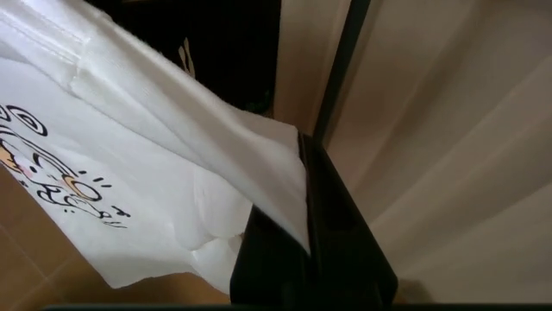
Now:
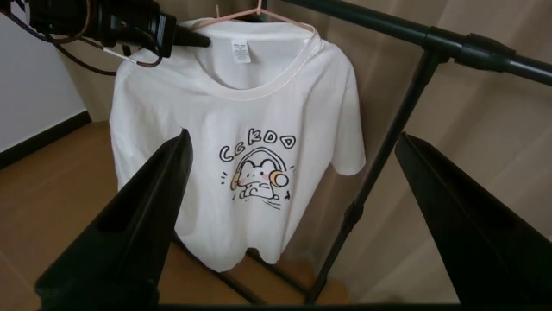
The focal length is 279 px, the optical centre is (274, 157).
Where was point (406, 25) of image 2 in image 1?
out of view
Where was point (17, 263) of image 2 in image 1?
out of view
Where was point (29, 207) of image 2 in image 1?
out of view
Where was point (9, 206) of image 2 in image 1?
out of view
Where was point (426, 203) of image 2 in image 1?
on the gripper
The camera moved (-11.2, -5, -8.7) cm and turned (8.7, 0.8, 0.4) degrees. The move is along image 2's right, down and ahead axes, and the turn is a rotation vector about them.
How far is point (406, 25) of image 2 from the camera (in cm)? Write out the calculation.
Same point in image 1: out of view, so can't triangulate
Depth by eye ~ 32.6 cm
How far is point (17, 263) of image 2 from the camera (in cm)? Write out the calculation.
Same point in image 1: out of view, so can't triangulate
Depth by eye ~ 115.5 cm
